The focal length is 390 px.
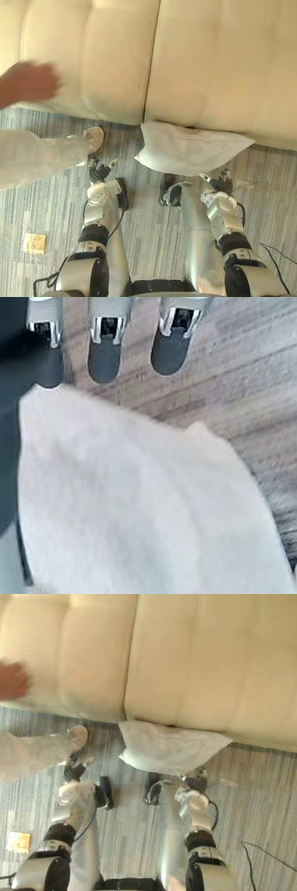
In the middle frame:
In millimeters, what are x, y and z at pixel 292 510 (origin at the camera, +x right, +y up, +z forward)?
(150, -68, 468)

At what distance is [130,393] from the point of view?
0.557m

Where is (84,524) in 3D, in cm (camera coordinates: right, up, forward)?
(-3.8, -4.6, 23.3)

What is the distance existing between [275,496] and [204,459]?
12.8 centimetres

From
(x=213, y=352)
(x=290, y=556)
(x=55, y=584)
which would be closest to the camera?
(x=55, y=584)

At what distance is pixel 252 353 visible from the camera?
1.692 feet

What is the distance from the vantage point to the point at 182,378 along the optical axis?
0.537 m

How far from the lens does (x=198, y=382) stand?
1.733 feet

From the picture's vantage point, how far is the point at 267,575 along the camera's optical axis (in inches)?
14.21

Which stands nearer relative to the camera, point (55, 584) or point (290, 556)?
point (55, 584)

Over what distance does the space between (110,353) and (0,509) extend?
0.127m

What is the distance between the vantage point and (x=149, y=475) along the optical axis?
0.300 m

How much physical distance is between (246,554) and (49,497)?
0.191 meters

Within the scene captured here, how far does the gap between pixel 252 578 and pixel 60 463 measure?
0.618 ft

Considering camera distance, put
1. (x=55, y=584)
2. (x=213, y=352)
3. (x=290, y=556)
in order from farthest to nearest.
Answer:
(x=213, y=352), (x=290, y=556), (x=55, y=584)

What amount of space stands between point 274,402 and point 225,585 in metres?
0.257

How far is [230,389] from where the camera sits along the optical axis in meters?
0.514

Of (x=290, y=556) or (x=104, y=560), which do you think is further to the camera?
(x=290, y=556)

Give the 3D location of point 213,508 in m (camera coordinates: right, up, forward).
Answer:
(0.052, -0.051, 0.346)

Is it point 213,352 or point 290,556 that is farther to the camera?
point 213,352

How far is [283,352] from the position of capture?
0.505m

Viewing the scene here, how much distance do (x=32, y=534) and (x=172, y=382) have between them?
36.9 cm

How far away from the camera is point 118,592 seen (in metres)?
0.231
